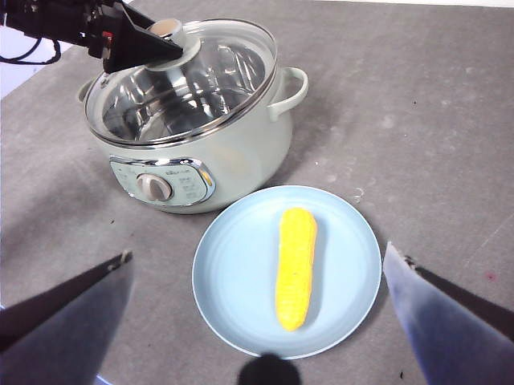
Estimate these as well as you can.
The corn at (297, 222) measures 3.4 cm across.
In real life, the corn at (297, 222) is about 12.8 cm long.
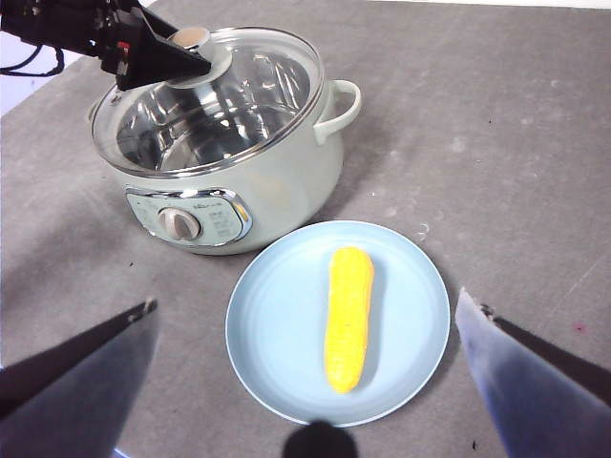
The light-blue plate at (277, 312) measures 19.7 cm across.
